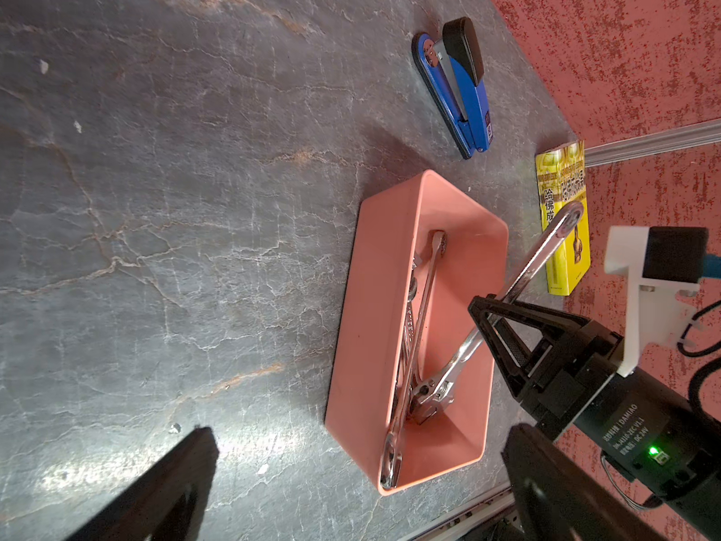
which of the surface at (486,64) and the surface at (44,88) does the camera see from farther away surface at (486,64)
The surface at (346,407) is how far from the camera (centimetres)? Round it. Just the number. 26
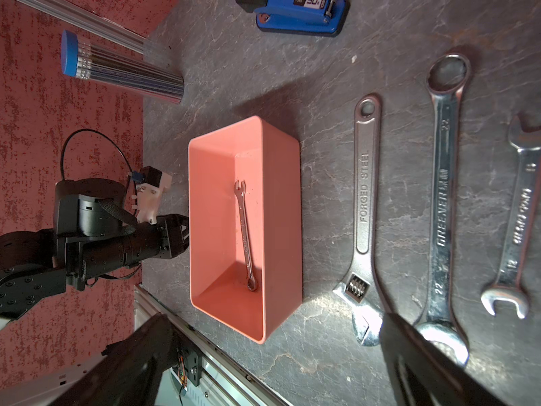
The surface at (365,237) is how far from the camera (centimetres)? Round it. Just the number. 25
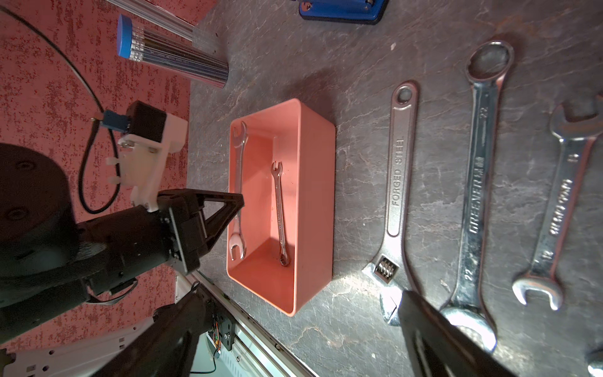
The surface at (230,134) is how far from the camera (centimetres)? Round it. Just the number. 34
